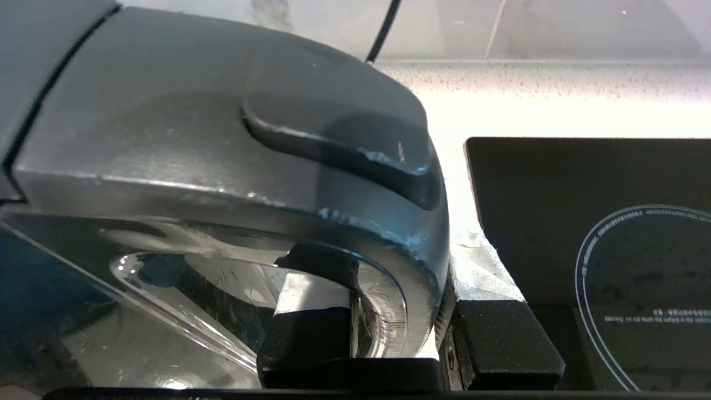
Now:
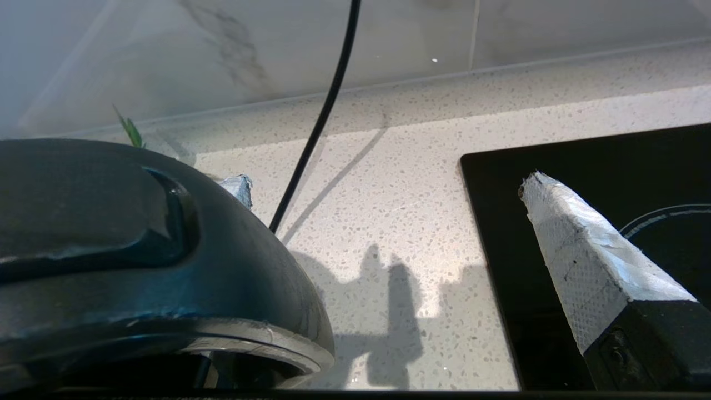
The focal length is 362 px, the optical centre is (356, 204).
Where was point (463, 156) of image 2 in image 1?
[468, 139]
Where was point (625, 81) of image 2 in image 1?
[622, 91]
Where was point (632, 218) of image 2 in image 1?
[610, 212]
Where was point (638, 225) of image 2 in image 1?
[615, 219]
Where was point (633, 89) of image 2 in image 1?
[628, 99]
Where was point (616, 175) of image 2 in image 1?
[602, 173]
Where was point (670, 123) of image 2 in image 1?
[655, 134]
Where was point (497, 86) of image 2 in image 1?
[508, 78]
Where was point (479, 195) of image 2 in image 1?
[478, 176]
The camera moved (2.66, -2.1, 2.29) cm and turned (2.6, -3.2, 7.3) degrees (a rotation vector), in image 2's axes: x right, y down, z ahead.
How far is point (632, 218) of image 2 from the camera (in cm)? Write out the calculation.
Same point in image 1: (610, 212)
Lens distortion: small
Corrected for the turn = (610, 212) rotated by (-2.6, 3.2, -7.3) degrees = (641, 194)
Parallax in y = 194 − 218 = -24 px
Pixels from centre = 194 − 204 = -10 px
Depth = (focal length × move down − pixels from centre × move ahead) ÷ parallax = (362 × (-2.1) − (-10) × 2.29) ÷ (-24) = (-760.2 − (-22.9)) ÷ (-24) = -737.3 ÷ (-24) = 30.7 cm
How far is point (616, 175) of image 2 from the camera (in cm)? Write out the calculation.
Same point in image 1: (602, 173)
Lens distortion: small
Corrected for the turn = (602, 173) rotated by (-2.6, 3.2, -7.3) degrees = (626, 155)
Parallax in y = 155 − 175 = -20 px
Pixels from centre = 155 − 204 = -49 px
Depth = (focal length × move down − pixels from centre × move ahead) ÷ parallax = (362 × (-2.1) − (-49) × 2.29) ÷ (-20) = (-760.2 − (-112.21)) ÷ (-20) = -647.99 ÷ (-20) = 32.4 cm
